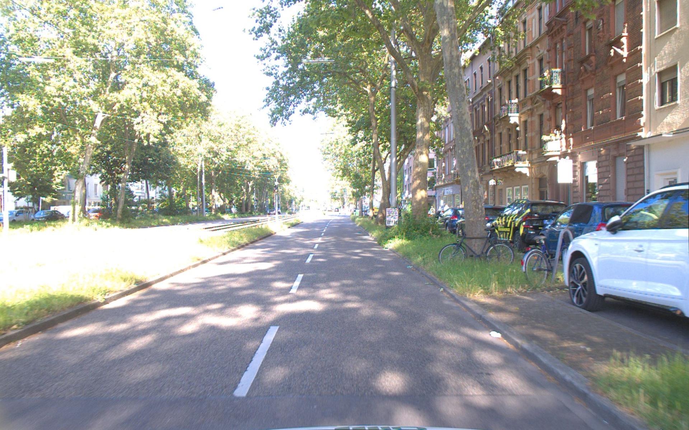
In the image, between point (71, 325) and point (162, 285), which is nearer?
point (71, 325)

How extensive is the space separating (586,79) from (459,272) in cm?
2345

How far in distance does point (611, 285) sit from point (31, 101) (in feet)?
116

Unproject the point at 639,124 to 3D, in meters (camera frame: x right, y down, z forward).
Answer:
(12.94, -3.70, 25.90)

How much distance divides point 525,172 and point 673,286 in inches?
1397

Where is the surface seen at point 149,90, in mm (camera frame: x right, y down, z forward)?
(-14419, -8297, 41577)

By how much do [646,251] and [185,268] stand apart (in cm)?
1049

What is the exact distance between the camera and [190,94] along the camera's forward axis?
141ft

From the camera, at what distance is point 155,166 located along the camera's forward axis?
66.5m

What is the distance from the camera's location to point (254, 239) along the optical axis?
2665cm

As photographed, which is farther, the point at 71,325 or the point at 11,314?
the point at 71,325

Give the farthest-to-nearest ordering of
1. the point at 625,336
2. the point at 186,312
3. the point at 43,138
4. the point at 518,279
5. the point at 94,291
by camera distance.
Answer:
the point at 43,138
the point at 518,279
the point at 94,291
the point at 186,312
the point at 625,336

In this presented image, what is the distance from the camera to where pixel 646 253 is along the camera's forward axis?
666 cm

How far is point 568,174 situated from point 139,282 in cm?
2741

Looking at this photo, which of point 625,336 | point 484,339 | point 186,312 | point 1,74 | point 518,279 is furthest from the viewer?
point 1,74

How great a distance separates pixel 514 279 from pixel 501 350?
150 inches

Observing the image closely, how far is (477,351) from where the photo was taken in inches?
251

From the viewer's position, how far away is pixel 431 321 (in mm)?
8036

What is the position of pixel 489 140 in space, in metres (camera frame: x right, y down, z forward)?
(12.18, -5.94, 50.75)

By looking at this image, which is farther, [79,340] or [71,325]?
[71,325]

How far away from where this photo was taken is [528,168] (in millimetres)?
40402

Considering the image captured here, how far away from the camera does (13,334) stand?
659 centimetres

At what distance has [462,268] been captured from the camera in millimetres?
12051
